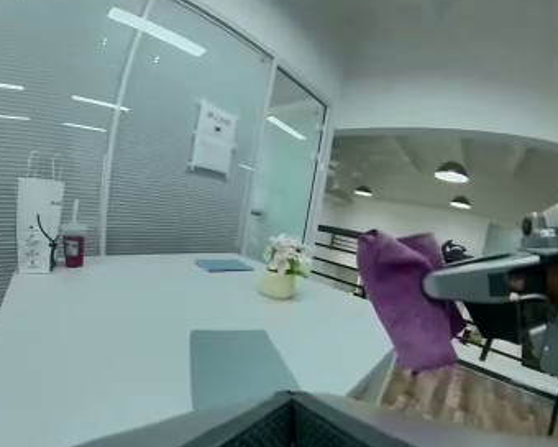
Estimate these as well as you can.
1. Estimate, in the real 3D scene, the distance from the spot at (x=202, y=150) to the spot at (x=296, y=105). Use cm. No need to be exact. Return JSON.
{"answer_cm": 129}
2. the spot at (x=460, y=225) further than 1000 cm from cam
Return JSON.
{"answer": false}
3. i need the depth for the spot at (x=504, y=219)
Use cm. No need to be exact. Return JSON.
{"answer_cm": 365}
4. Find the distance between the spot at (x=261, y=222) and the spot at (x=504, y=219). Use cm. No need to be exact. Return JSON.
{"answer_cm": 447}
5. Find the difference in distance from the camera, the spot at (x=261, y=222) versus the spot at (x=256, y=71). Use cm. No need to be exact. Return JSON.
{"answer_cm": 59}
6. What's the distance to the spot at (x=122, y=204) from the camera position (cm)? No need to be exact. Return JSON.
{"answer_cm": 142}
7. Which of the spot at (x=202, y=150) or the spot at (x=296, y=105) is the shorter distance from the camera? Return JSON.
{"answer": "spot at (x=202, y=150)"}
